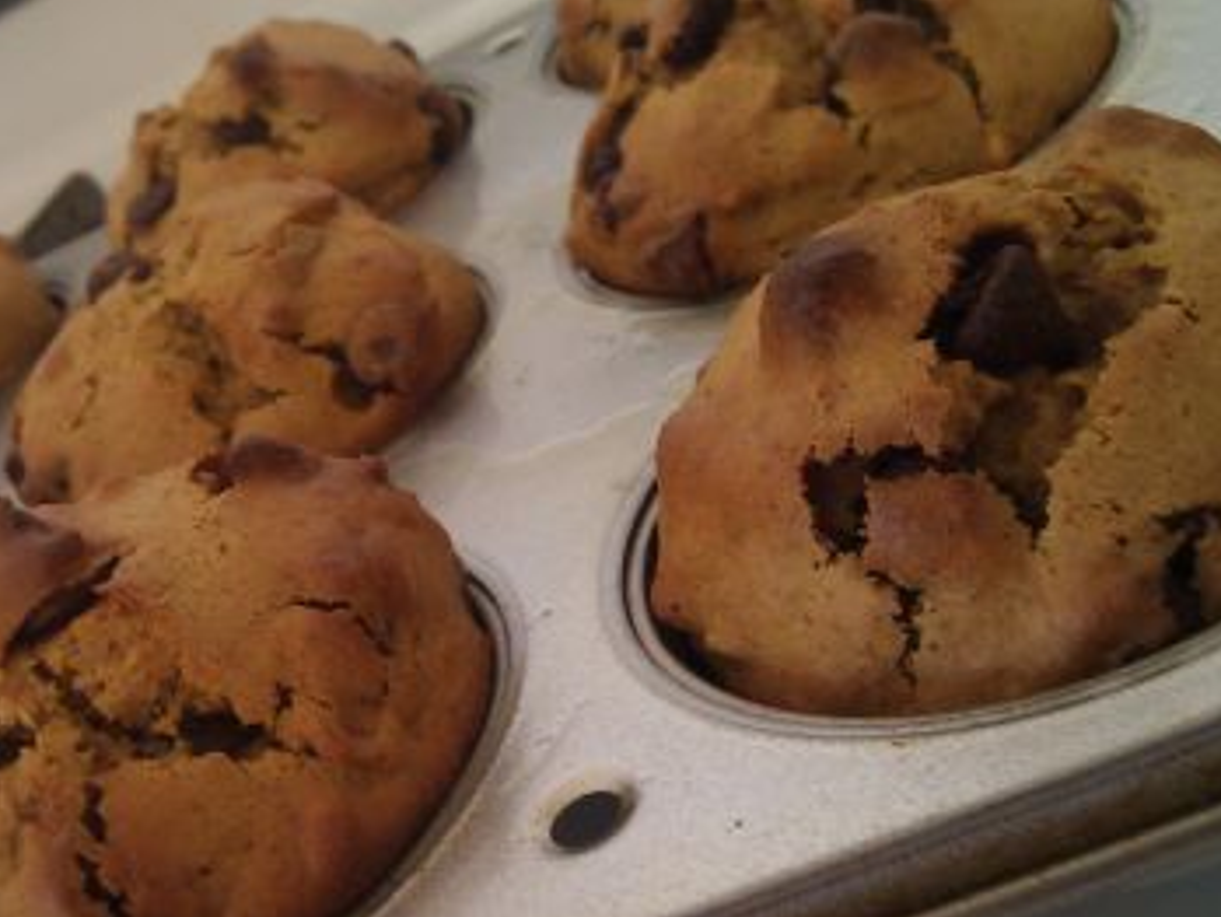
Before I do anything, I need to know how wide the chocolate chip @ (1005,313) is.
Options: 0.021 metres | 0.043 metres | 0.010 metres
0.010 metres
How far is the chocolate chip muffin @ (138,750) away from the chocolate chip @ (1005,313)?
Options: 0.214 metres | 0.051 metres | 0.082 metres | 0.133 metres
0.082 metres
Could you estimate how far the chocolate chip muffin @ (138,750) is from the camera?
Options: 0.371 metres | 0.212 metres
0.212 metres
